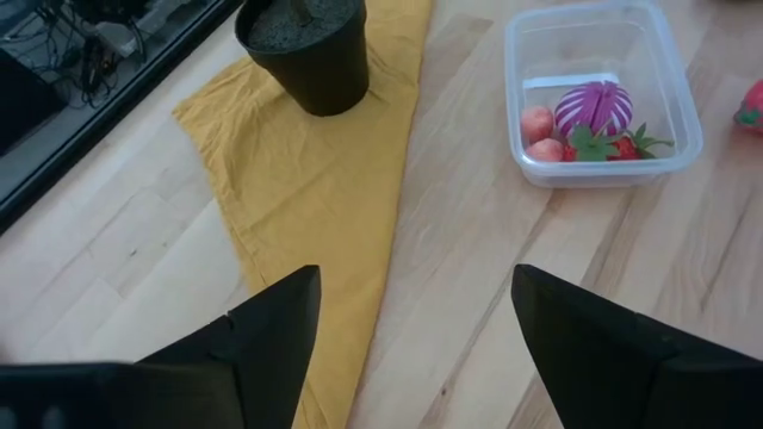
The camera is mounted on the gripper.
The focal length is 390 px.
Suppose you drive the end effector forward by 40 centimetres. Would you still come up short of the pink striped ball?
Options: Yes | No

No

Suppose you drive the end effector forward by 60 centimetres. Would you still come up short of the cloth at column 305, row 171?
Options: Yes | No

No

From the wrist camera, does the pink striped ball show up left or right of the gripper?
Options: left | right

right

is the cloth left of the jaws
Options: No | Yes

Yes

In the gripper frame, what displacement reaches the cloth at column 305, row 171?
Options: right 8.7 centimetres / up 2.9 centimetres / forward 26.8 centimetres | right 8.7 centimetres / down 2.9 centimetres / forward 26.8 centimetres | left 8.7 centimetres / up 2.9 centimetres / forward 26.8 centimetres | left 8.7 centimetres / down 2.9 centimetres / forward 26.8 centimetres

left 8.7 centimetres / down 2.9 centimetres / forward 26.8 centimetres

